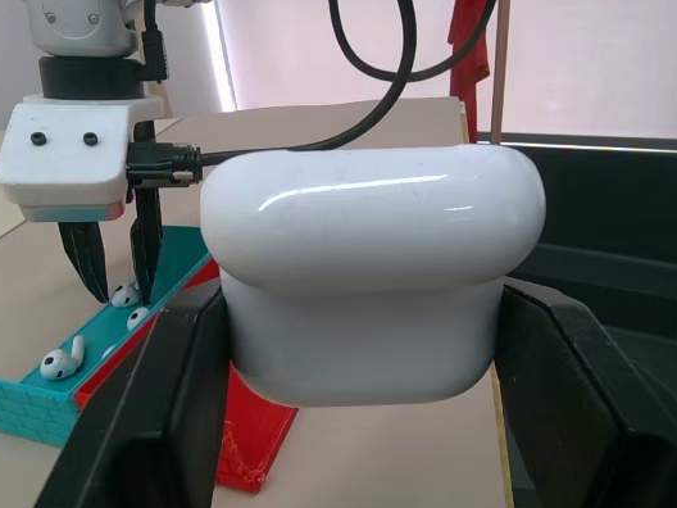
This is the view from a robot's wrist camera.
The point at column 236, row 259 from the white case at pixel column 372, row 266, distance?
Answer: Roughly 2.0cm
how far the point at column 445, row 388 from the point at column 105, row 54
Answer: Roughly 22.0cm
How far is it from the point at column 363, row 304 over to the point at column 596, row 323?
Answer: Roughly 3.5cm
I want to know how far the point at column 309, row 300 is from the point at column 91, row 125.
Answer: Roughly 16.5cm
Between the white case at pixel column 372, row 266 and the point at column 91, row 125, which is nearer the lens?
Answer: The white case at pixel column 372, row 266
